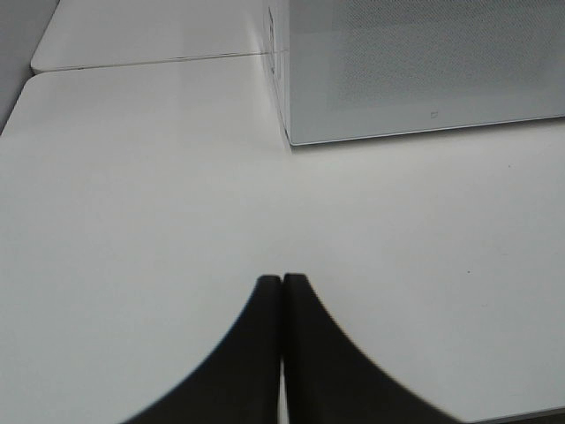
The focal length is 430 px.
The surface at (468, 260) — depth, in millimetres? 424 millimetres.
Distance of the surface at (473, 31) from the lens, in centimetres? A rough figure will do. 44 centimetres.
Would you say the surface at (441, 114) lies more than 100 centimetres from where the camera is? No.
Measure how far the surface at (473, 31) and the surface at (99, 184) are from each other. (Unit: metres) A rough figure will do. 0.44 metres.
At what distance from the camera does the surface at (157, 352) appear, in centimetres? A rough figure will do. 37 centimetres.
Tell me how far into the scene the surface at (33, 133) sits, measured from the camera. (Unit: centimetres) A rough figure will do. 59 centimetres.
